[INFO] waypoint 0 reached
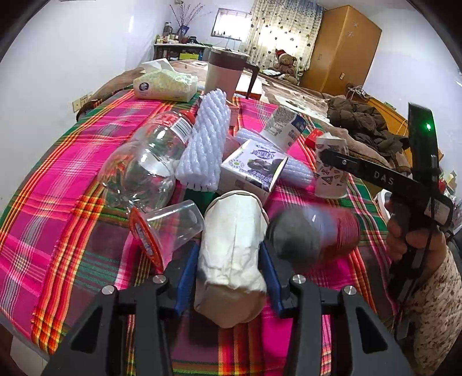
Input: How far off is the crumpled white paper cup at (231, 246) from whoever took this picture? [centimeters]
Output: 10.0 cm
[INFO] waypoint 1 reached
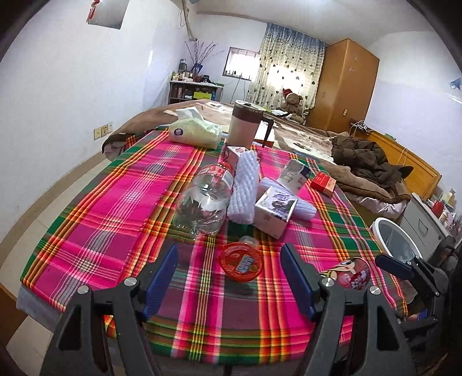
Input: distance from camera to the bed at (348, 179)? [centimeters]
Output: 70.7 cm
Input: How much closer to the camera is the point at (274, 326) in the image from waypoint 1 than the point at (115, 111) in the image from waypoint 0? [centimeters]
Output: 12.3 cm
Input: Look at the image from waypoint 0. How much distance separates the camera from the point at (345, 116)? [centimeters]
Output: 74.1 cm
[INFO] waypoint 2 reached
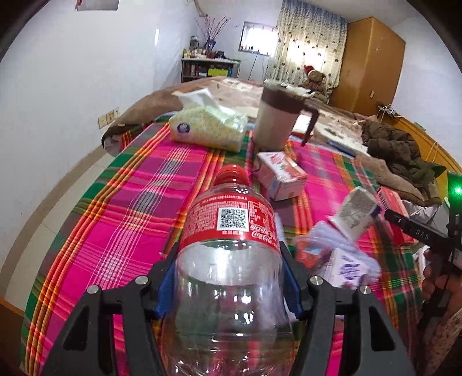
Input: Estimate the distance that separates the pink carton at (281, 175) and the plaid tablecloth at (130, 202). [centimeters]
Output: 19.6 cm
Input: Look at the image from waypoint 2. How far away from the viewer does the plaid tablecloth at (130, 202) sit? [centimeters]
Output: 19.4 cm
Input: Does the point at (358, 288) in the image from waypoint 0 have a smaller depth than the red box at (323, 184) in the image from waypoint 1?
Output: yes
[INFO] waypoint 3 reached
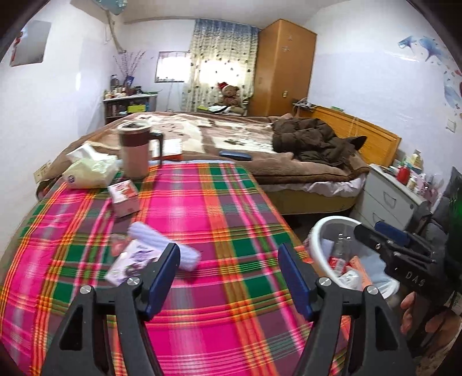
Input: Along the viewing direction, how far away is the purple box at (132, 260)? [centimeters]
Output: 18.0 cm
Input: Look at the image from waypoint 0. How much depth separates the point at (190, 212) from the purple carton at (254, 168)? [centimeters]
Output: 5.0 cm
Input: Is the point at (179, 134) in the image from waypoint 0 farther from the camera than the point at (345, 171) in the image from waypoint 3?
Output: no
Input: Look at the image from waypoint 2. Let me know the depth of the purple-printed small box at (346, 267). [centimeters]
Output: 13.2 cm
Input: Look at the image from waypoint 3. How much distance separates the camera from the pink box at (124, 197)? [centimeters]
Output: 28.2 cm
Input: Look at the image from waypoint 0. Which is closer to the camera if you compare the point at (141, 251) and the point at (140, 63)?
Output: the point at (141, 251)
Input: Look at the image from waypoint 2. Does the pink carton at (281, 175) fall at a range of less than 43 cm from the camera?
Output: yes
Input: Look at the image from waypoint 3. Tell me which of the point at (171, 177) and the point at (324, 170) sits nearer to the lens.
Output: the point at (171, 177)
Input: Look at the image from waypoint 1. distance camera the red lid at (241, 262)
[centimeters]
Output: 16.4 cm
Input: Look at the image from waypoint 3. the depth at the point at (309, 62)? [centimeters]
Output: 157.0 cm
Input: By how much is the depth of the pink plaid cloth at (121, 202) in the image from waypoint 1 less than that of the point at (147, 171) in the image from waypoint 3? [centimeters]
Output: 18.7 cm
